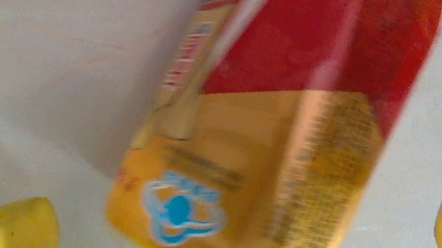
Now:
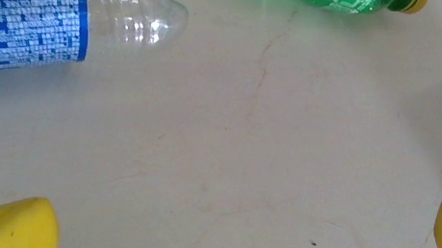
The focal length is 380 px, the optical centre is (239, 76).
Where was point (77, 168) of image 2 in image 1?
hidden
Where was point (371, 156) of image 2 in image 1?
out of view
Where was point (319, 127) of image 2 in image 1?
out of view
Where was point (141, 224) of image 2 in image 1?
hidden
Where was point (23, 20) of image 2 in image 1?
out of view
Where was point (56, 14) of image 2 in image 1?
out of view
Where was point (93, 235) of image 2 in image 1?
hidden
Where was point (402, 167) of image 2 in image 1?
out of view
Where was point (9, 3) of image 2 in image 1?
out of view
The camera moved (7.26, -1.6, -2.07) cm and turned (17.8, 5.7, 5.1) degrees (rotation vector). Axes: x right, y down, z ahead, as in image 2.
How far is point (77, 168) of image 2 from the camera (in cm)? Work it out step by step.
In image 1: hidden, so can't triangulate
Estimated depth ~ 16.7 cm
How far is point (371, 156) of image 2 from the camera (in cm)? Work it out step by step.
In image 1: out of view, so can't triangulate
Estimated depth ~ 25.4 cm
